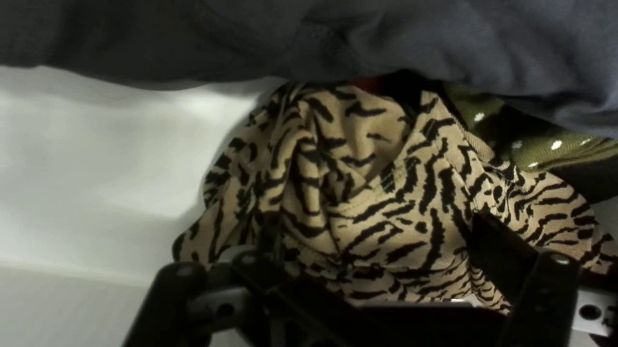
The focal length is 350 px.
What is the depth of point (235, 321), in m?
0.115
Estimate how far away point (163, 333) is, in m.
0.083
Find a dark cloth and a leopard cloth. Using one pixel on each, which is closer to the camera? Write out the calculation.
Dark cloth: pixel (528, 49), depth: about 11.0 cm
Leopard cloth: pixel (370, 172), depth: about 14.1 cm
Comparison: 11.0 < 14.1
Closer to the camera: dark cloth
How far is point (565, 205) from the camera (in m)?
0.193
